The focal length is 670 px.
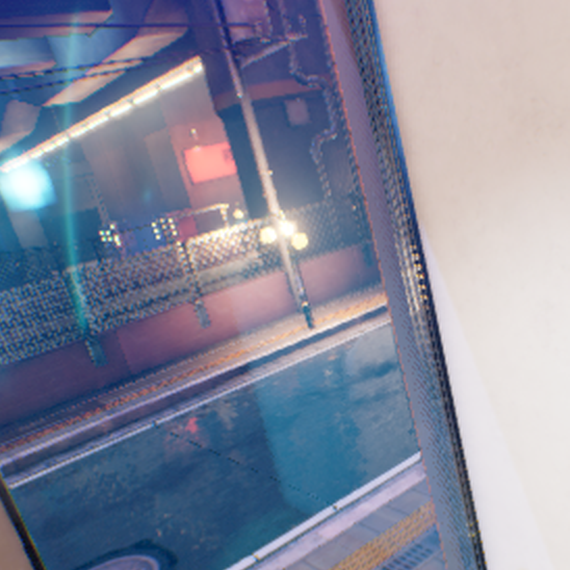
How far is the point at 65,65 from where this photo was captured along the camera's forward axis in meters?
24.1

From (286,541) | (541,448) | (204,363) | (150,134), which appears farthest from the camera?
(150,134)

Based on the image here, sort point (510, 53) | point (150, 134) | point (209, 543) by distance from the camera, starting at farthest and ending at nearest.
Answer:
point (150, 134), point (209, 543), point (510, 53)

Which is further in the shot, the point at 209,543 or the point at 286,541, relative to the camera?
the point at 209,543

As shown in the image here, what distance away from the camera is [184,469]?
906 cm

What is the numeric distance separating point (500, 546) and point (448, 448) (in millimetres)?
770

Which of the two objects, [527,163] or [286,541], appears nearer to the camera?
[527,163]

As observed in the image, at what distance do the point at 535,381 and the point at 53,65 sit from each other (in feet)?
78.2

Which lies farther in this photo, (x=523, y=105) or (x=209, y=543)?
(x=209, y=543)

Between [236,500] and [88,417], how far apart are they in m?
5.09

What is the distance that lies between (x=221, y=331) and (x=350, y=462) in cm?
735

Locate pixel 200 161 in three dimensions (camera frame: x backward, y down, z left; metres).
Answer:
(-34.84, -5.68, 3.76)

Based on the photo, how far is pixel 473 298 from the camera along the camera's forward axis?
3.72m

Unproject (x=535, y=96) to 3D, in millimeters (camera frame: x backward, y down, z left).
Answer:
(-3052, -842, -1155)

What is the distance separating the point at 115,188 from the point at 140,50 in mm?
23665

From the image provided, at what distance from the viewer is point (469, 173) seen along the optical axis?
11.5ft

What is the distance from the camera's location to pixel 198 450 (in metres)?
9.60

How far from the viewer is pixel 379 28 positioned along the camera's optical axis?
12.4 ft

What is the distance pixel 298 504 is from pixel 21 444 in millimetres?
6152

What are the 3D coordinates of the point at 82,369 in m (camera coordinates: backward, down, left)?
(-13.31, 1.71, 3.73)

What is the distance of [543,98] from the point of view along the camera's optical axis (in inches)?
119

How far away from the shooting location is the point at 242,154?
704 inches

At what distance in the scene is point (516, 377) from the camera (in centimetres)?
360
